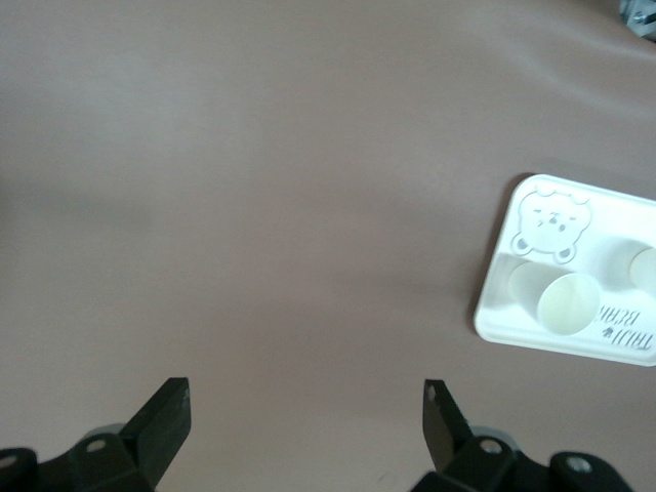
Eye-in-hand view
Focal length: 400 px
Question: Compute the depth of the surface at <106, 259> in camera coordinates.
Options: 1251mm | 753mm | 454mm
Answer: 454mm

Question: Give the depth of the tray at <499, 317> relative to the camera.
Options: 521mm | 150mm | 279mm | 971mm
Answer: 521mm

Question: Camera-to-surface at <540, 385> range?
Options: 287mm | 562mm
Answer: 562mm

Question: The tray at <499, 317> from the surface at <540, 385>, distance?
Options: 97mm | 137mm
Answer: 137mm

